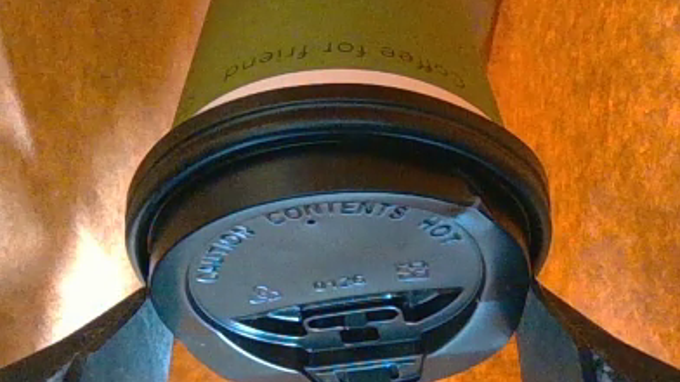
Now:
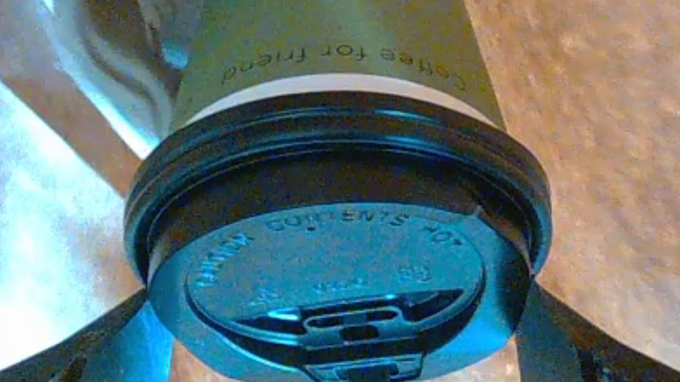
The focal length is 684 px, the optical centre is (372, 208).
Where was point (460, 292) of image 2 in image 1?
moved
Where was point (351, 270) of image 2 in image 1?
moved
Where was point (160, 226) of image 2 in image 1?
on the gripper
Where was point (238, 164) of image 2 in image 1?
moved
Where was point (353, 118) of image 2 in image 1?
moved
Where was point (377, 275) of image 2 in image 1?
moved
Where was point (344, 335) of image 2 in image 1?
moved
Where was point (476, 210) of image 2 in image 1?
moved
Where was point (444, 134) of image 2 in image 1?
moved
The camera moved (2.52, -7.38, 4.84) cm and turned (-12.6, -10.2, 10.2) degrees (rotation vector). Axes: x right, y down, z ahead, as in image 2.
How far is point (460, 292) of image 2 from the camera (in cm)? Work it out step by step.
Same point in image 1: it moved, so can't triangulate
Depth ~ 12.2 cm
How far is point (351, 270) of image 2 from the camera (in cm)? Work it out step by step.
Same point in image 1: it moved, so can't triangulate
Depth ~ 11.3 cm
